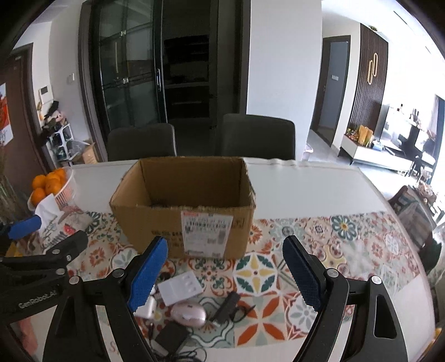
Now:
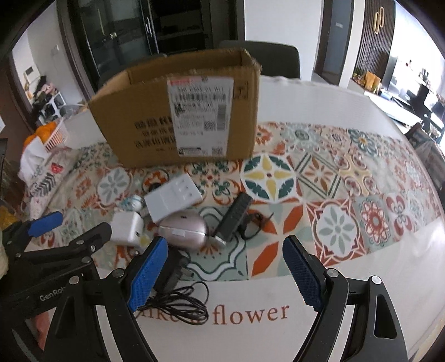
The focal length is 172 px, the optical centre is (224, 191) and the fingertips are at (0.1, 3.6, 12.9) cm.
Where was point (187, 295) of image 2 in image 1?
[191, 355]
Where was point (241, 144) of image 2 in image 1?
[235, 252]
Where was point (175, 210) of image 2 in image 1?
[183, 299]
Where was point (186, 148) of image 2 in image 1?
[191, 251]
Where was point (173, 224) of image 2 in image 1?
[182, 310]
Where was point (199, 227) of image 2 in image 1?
[201, 314]
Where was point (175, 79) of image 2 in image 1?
[187, 212]
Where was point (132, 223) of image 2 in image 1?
[150, 305]
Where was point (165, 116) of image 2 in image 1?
[177, 232]
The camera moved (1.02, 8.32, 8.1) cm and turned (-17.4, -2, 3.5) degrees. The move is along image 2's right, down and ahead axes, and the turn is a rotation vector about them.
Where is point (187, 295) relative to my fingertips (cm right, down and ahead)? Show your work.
Same point in image 1: (191, 355)
Lens distortion: too large to triangulate
Estimated depth: about 16.8 cm
Right of the camera: about -4.3 cm
Down from the camera: about 11.8 cm
From the fingertips = (right, down, depth) - fingertips = (-4.3, 11.8, 16.8) - (0.1, 3.6, 12.9) = (-4.4, 8.2, 3.9) cm
Between the fingers? no
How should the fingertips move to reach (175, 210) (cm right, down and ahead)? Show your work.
Same point in image 1: (183, 299)
Lens distortion: too large to triangulate
Estimated depth: about 21.9 cm
Right of the camera: about -6.5 cm
Down from the camera: about 2.5 cm
From the fingertips = (right, down, depth) - fingertips = (-6.5, 2.5, 21.9) - (0.1, 3.6, 12.9) = (-6.6, -1.1, 9.0) cm
Between the fingers? no
